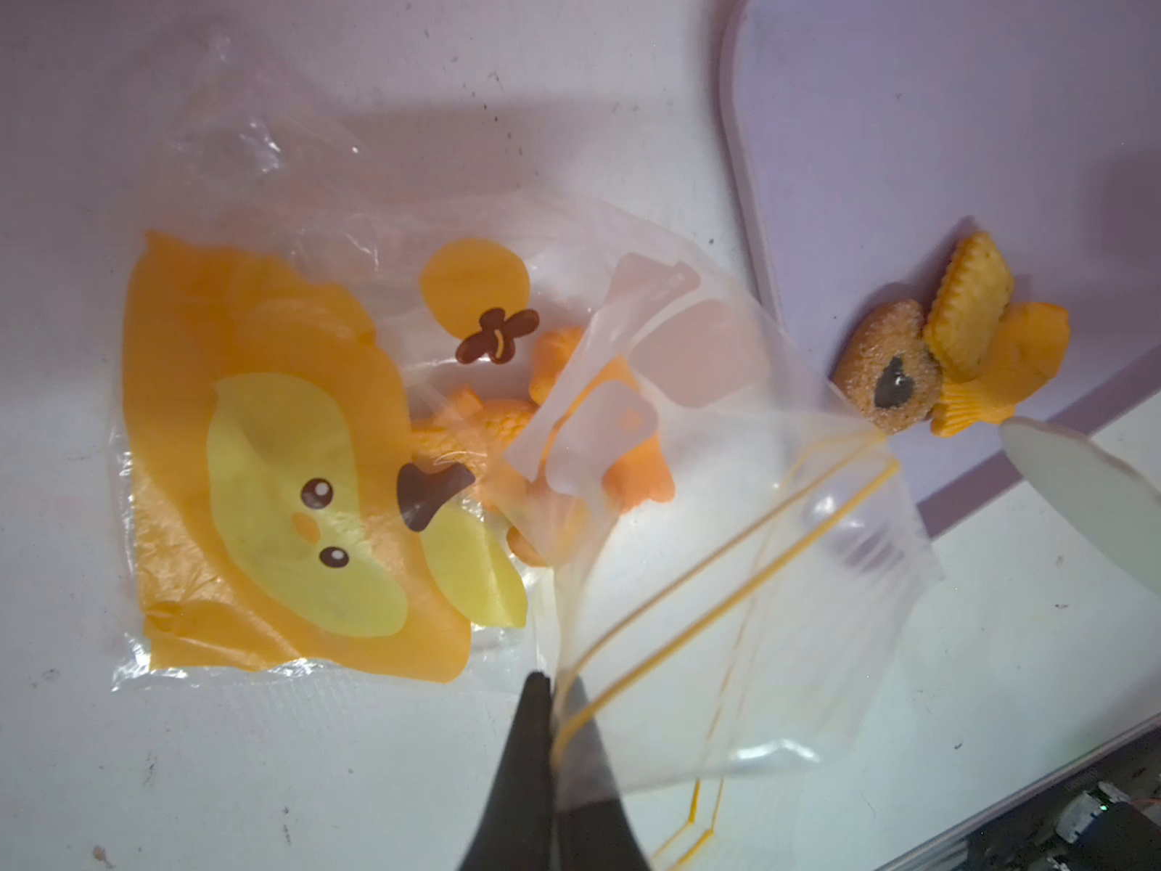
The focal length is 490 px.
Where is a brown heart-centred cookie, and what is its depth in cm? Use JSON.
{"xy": [887, 376], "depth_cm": 19.6}
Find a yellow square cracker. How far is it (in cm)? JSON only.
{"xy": [978, 282], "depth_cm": 19.4}
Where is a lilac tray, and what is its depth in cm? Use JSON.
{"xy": [1046, 122], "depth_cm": 19.2}
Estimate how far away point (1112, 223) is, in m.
0.218
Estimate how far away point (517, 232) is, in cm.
14.4
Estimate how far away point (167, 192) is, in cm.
12.1
